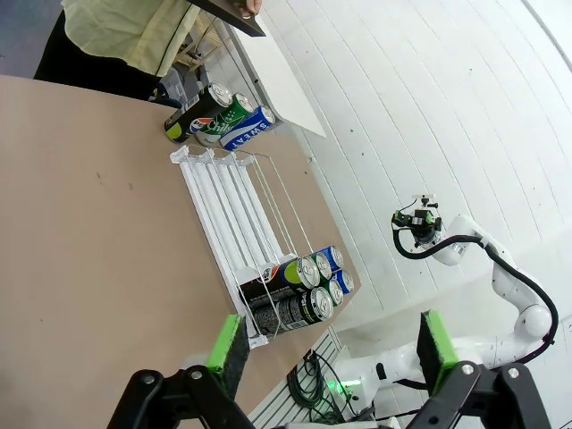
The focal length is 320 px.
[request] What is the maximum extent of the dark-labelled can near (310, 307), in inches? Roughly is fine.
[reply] The physical length of the dark-labelled can near (310, 307) comes to roughly 5 in.
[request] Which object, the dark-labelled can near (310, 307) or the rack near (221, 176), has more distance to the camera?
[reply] Between the dark-labelled can near (310, 307) and the rack near (221, 176), the one lying at greater depth is the rack.
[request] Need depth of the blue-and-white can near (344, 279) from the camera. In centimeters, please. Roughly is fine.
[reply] The z-distance from the camera to the blue-and-white can near (344, 279) is 64 cm.
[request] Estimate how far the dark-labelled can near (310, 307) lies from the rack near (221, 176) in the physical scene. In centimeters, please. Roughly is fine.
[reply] In the real scene, the rack near (221, 176) and the dark-labelled can near (310, 307) are separated by 34 cm, point to point.
